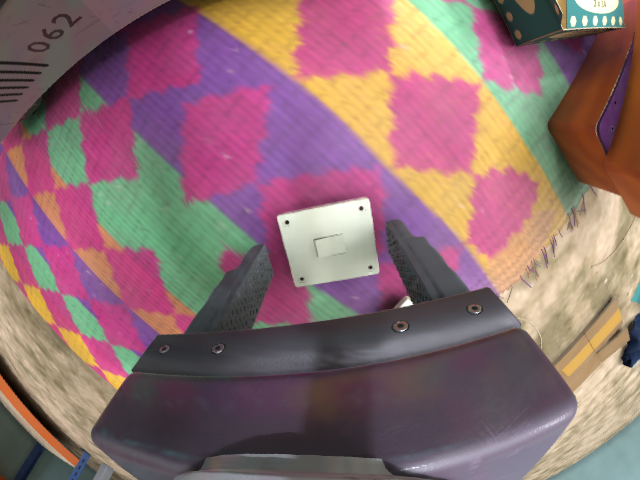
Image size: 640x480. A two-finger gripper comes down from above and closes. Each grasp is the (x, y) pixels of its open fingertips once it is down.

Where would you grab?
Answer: [[276, 245], [385, 225]]

